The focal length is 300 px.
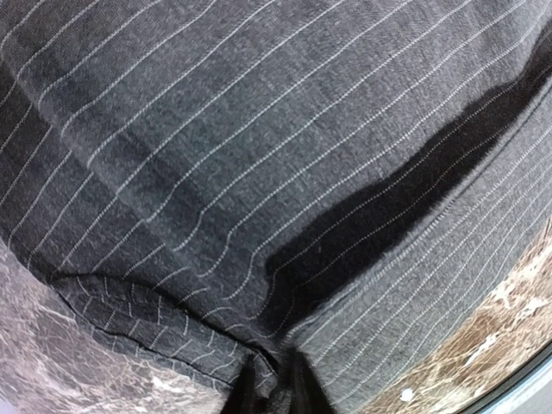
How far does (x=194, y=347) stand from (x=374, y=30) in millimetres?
140

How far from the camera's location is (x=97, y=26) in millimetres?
67

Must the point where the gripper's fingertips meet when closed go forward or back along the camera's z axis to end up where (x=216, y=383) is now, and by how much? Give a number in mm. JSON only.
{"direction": "forward", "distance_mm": 41}

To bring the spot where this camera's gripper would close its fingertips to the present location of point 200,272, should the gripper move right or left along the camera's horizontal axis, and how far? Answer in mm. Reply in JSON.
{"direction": "left", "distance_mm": 24}

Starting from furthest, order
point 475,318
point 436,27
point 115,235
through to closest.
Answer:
point 475,318 > point 115,235 > point 436,27

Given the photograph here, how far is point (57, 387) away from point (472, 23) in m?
0.30

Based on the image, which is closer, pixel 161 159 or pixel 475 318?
pixel 161 159

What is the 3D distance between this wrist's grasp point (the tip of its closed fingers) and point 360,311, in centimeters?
3.5

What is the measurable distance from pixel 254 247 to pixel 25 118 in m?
0.10

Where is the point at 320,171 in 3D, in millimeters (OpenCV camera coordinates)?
(17, -12, 93)

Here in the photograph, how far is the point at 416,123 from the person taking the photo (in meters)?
0.09

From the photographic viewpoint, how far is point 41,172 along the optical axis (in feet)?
0.28

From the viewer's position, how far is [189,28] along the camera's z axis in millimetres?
73

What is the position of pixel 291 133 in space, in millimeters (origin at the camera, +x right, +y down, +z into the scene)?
(7, -23, 88)

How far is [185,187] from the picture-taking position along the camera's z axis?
8.9 cm

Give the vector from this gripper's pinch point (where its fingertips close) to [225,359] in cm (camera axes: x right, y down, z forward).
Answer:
(-2.2, 1.5, 3.0)

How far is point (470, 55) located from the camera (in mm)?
80

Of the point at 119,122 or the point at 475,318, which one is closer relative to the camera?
the point at 119,122

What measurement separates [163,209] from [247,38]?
5.7cm

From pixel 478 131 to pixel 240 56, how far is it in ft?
0.29

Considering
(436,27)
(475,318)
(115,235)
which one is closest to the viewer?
(436,27)

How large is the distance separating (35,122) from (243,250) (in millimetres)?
87

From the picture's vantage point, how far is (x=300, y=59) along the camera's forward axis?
80mm

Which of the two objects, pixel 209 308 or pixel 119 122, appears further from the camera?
pixel 209 308

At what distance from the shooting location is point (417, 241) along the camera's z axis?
3.91 inches

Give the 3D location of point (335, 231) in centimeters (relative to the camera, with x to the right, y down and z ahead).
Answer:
(2.3, 0.8, 10.1)

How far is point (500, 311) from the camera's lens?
131mm
